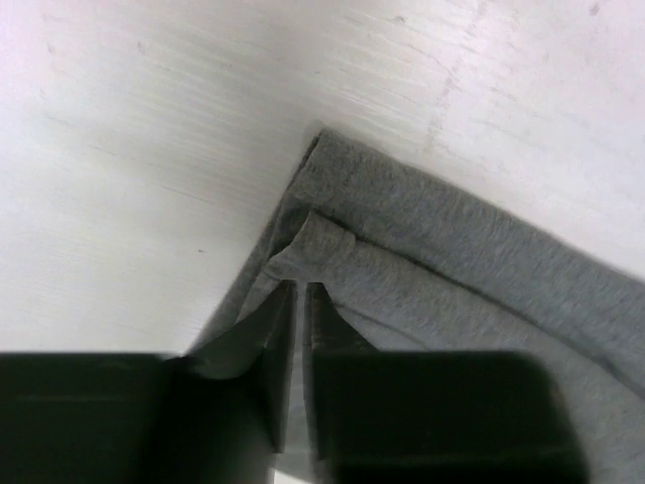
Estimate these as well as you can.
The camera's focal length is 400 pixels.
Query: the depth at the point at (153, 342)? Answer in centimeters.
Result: around 23.1 cm
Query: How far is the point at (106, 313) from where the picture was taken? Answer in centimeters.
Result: around 21.6 cm
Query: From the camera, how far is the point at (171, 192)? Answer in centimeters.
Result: around 16.4 cm
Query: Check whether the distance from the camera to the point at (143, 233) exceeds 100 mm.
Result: yes
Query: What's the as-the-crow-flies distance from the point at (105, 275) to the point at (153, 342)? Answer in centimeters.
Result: around 5.5 cm
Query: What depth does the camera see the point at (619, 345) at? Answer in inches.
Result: around 7.8 in
